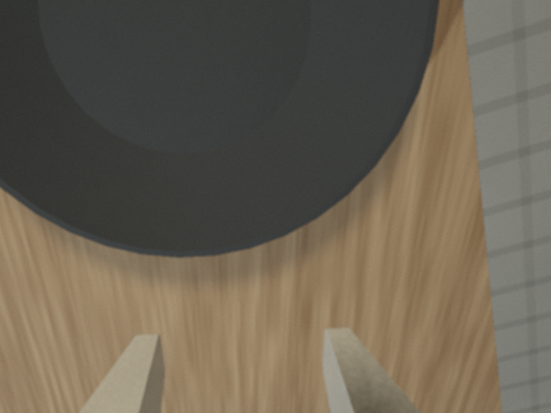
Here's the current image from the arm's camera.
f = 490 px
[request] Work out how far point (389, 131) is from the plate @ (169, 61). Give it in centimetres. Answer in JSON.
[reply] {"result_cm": 8.2}
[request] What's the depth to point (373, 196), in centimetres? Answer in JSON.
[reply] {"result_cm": 21.5}
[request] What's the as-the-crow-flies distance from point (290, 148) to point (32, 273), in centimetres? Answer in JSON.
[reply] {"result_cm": 13.4}
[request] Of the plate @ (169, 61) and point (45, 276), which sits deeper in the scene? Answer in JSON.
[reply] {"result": "point (45, 276)"}
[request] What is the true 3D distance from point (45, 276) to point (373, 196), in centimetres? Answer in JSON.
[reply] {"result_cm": 15.5}
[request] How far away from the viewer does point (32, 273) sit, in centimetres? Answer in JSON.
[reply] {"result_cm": 22.0}
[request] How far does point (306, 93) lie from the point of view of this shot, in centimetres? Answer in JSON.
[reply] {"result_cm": 18.3}
